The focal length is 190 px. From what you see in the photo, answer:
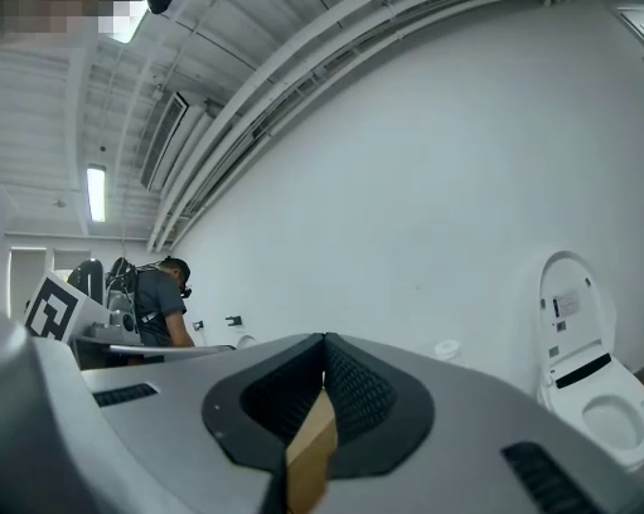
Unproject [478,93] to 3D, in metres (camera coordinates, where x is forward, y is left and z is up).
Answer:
(0.637, -0.863, 0.886)

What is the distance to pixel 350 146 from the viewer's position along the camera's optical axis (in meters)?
1.103

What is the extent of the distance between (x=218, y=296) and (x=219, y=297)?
0.112 feet

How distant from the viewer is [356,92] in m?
1.058

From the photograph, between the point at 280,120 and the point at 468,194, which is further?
the point at 280,120

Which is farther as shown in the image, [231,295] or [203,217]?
[203,217]

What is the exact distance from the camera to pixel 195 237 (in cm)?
246.1

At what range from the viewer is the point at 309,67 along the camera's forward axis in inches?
35.05

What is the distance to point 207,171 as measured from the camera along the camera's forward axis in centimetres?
161.9

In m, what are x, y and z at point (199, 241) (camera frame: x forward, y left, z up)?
(2.384, 1.692, 0.195)

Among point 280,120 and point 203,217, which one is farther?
point 203,217

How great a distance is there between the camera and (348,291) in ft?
3.754

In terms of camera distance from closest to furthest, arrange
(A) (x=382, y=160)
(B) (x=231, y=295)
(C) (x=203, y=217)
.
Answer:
(A) (x=382, y=160) → (B) (x=231, y=295) → (C) (x=203, y=217)

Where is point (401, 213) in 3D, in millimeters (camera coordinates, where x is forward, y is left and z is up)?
(953, -426, 230)

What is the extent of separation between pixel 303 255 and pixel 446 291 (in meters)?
0.922

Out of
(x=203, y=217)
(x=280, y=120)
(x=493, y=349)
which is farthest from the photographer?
(x=203, y=217)

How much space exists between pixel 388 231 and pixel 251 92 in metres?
1.307

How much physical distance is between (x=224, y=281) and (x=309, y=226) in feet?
4.213

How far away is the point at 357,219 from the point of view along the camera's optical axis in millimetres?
1101

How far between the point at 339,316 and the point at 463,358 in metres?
0.739

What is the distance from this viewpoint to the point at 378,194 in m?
1.017

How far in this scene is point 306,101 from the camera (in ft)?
3.770

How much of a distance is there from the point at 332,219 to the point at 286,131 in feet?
3.107
